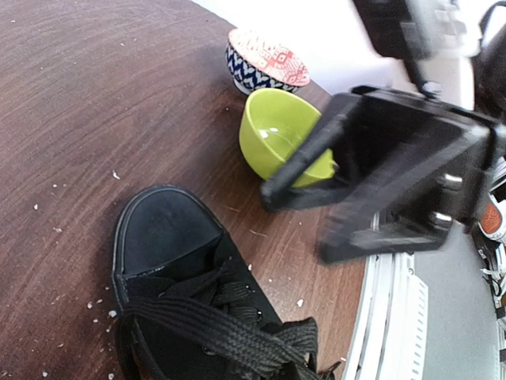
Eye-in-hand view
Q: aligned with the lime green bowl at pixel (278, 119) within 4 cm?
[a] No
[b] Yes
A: [a]
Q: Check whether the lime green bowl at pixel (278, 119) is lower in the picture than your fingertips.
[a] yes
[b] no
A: [b]
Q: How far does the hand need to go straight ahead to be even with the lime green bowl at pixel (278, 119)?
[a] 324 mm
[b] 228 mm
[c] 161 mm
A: [b]
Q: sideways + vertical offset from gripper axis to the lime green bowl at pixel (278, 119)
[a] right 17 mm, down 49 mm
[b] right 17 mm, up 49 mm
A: [b]
